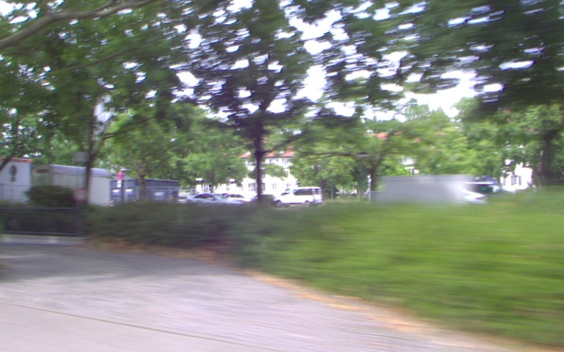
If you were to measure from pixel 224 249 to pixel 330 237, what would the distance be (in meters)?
3.98

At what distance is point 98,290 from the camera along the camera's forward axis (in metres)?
7.64

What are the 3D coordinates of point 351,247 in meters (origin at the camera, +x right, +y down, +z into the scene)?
(0.94, 0.94, 6.99)

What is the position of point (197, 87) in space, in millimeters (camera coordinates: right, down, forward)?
(-3038, -3061, 18363)

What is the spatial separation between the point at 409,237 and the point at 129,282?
15.1ft

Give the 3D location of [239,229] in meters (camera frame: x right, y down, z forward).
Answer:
(-0.89, 1.09, 10.66)

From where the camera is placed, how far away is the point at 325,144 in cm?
2468

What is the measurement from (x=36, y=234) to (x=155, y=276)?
10965mm

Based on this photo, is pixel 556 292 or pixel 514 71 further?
pixel 514 71

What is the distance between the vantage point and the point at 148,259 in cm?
1139

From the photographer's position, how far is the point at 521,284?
15.1 feet

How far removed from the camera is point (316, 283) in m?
7.52

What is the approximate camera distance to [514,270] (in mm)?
4918

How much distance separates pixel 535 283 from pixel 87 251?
1161cm

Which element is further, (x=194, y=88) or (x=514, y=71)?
(x=194, y=88)

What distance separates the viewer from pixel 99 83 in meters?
18.1

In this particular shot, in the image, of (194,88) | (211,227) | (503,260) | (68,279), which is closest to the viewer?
(503,260)

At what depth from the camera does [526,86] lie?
42.6 ft

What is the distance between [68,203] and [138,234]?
20.9 ft

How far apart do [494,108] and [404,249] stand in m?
7.60

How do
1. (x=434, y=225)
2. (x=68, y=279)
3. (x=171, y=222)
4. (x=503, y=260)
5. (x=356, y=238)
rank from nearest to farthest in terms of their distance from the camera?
(x=503, y=260)
(x=434, y=225)
(x=356, y=238)
(x=68, y=279)
(x=171, y=222)

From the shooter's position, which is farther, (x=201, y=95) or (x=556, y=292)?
(x=201, y=95)

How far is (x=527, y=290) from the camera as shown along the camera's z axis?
462cm
